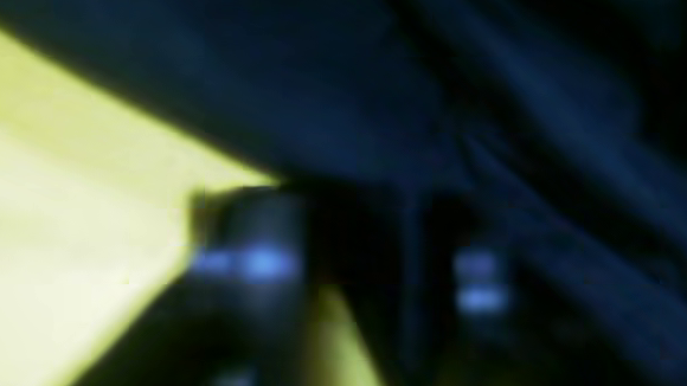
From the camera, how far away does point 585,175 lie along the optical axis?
113mm

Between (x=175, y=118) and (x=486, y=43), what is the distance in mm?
51

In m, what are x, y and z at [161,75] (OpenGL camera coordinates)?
(-0.027, 0.017, -0.100)

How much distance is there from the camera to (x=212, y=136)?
102mm

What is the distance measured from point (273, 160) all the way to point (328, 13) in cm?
2.5

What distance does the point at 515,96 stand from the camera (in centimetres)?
10.9

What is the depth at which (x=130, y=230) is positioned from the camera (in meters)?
0.101

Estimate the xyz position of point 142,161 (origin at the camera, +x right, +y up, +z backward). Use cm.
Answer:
(-3.1, 0.5, -10.1)

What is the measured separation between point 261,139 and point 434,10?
0.115 ft

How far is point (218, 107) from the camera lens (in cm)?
10.2

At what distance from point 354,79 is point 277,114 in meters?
0.014

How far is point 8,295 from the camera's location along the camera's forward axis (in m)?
0.098

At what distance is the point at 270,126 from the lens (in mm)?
103

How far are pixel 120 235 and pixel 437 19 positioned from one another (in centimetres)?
6.1

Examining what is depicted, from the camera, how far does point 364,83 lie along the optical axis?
0.109 meters

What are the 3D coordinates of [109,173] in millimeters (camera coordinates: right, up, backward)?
(-35, 3, -100)

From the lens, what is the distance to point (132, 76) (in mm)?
99
